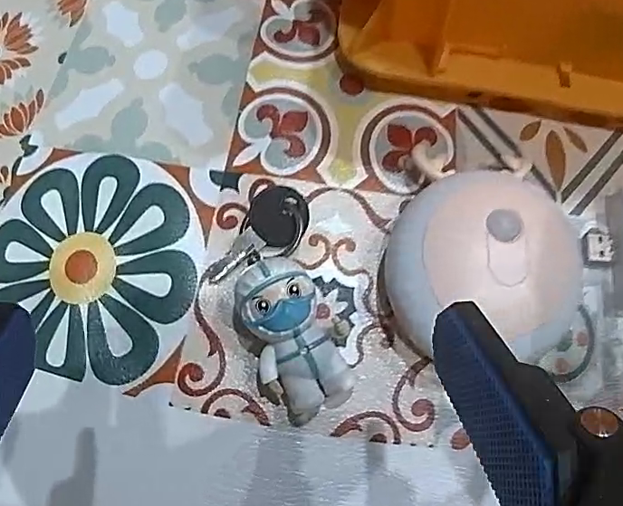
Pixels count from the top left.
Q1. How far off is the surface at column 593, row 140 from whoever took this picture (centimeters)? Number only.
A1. 22

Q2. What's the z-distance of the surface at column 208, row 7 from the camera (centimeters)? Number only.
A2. 25

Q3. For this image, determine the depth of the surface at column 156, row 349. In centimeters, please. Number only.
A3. 19

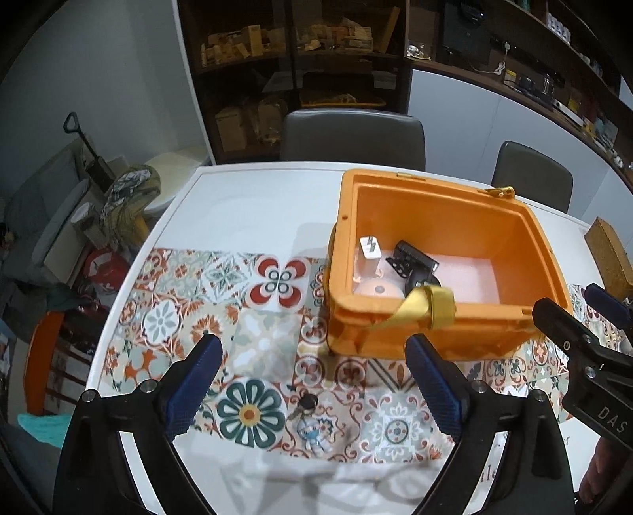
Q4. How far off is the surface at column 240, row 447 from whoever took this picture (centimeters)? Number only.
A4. 23

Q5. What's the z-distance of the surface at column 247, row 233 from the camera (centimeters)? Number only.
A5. 43

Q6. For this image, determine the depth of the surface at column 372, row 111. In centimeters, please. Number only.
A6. 51

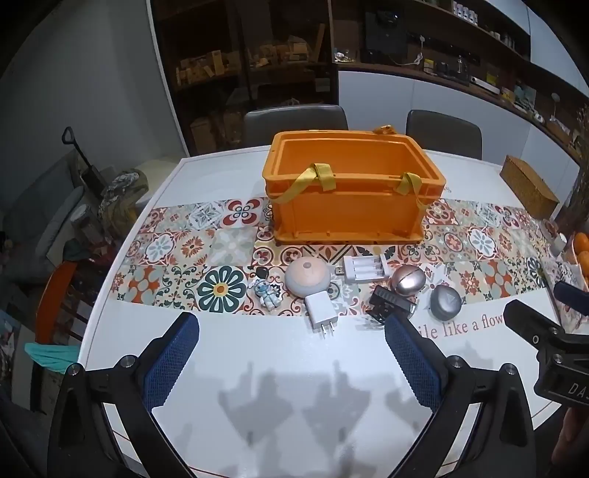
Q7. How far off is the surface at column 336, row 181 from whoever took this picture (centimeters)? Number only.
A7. 31

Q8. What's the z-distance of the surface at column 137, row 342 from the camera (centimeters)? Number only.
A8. 31

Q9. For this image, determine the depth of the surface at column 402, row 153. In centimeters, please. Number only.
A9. 42

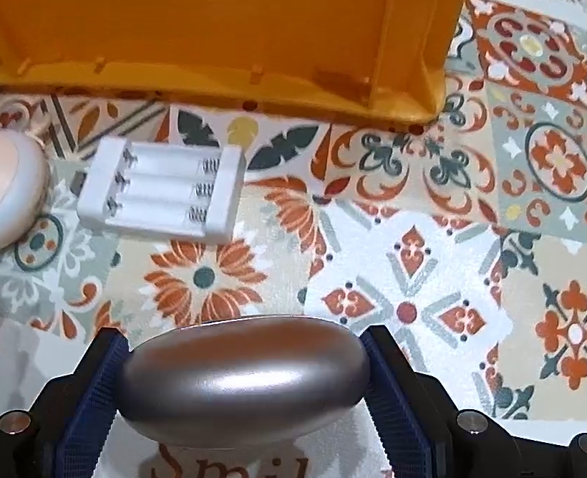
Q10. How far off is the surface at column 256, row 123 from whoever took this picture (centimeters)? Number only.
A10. 23

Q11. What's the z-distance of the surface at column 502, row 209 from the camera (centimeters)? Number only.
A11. 21

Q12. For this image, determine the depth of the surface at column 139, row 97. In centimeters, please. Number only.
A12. 24

